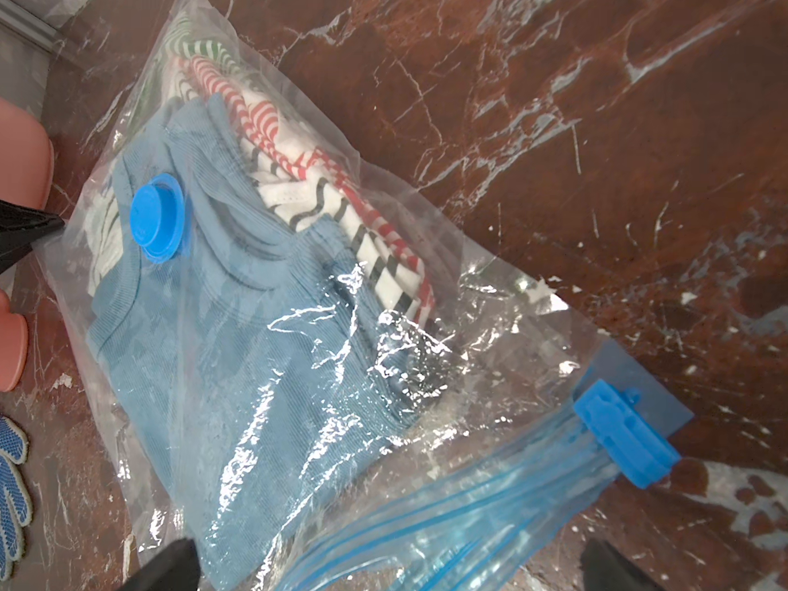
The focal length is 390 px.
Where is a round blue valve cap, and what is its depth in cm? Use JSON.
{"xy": [159, 197], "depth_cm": 23.0}
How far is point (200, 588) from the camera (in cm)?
25.0
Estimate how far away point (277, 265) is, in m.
0.196
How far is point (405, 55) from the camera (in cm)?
22.5
